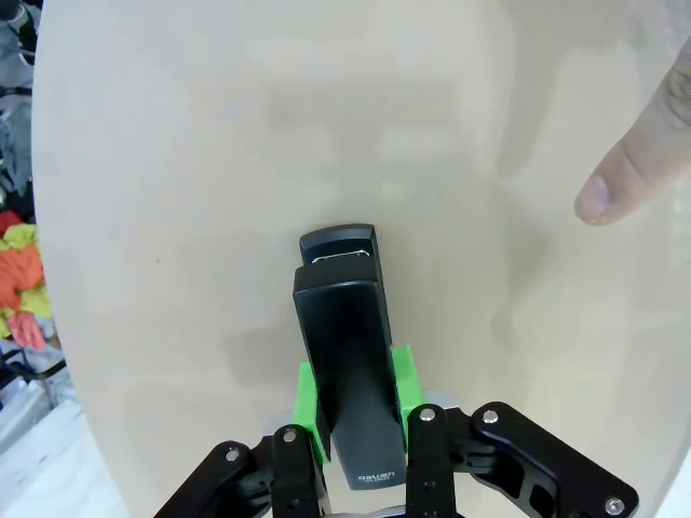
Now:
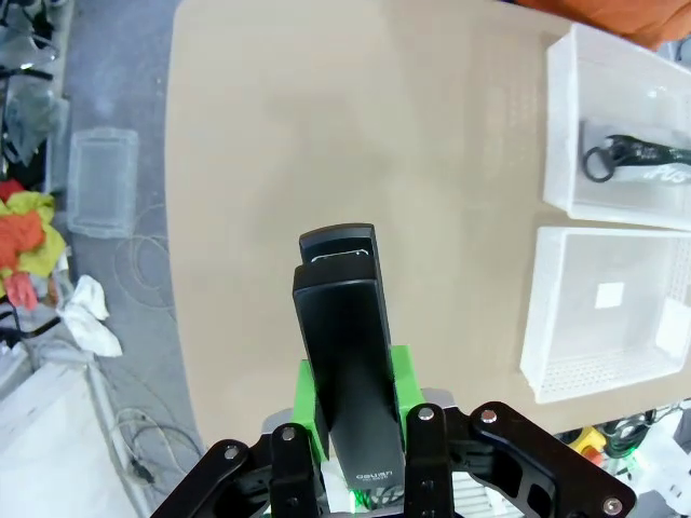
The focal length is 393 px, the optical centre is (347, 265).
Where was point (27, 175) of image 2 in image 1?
[23, 206]
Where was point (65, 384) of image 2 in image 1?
[80, 428]
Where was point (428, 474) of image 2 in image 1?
on the gripper
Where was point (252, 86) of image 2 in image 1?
[162, 84]
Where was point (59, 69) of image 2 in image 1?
hidden
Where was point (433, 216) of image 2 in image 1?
[573, 355]
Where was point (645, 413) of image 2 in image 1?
out of view
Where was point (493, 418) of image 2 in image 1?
on the gripper
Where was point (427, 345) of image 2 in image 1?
out of view
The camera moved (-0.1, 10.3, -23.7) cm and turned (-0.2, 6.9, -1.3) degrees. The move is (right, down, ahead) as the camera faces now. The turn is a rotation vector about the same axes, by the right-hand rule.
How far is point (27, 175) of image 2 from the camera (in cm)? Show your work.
Match in image 1: (23, 206)
Lens distortion: too large to triangulate
Estimated depth ≈ 106.4 cm
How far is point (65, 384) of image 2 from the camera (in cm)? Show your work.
Match in image 1: (80, 428)
Lens distortion: too large to triangulate
Estimated depth ≈ 127.1 cm
